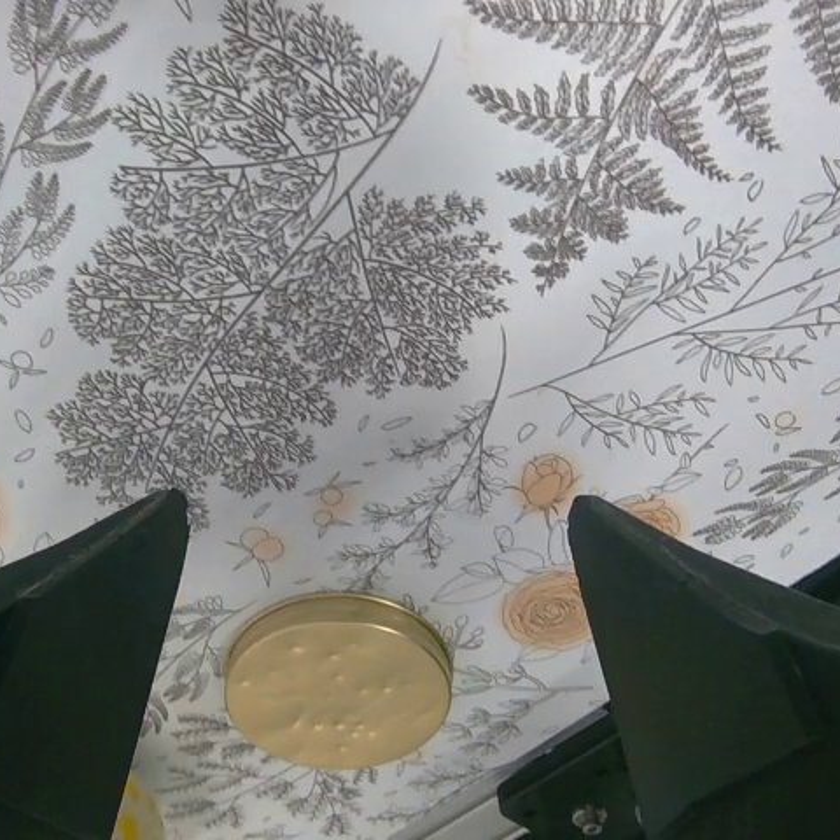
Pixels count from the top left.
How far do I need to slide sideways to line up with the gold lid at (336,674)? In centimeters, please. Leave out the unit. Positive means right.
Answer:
-1.5
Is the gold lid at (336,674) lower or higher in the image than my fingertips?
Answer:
lower
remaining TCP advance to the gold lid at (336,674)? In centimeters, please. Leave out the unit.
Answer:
0.5
